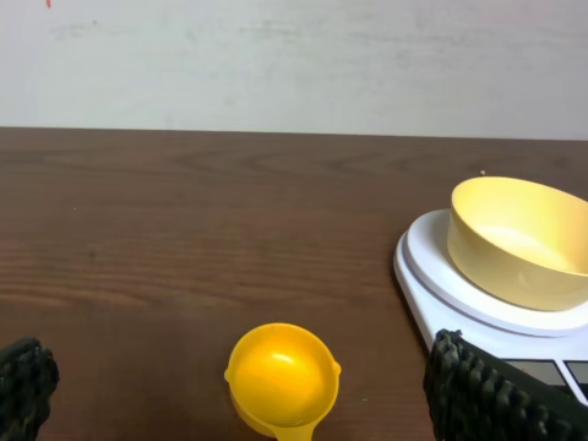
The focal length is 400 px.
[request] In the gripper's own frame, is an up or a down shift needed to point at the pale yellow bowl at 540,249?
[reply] down
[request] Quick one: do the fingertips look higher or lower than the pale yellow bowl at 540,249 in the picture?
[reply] lower
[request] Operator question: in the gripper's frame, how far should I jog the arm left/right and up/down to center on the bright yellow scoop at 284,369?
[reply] 2.7 cm right, 12.7 cm down
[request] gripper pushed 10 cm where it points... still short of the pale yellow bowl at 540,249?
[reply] yes
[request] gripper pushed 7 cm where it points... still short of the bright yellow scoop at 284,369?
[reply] yes
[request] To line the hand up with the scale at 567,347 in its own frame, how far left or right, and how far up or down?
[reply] 21.7 cm right, 11.9 cm down
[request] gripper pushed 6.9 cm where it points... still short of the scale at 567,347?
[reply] yes
